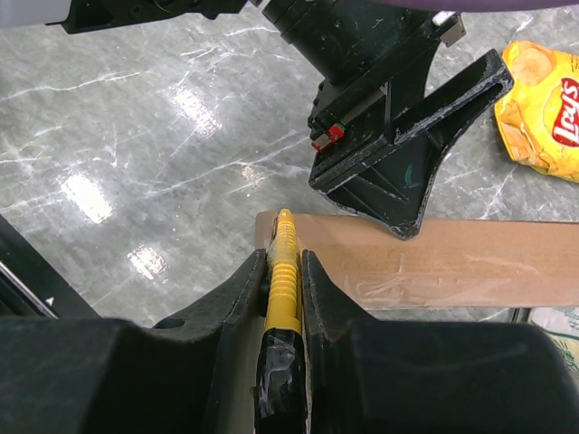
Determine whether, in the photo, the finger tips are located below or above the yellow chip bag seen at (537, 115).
The finger tips appear below the yellow chip bag seen at (537, 115) in the photo.
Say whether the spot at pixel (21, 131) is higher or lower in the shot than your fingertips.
The spot at pixel (21, 131) is higher in the shot.
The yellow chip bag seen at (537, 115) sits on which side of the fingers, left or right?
From what I can see, right.
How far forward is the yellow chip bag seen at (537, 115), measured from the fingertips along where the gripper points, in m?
Close to 0.298 m.
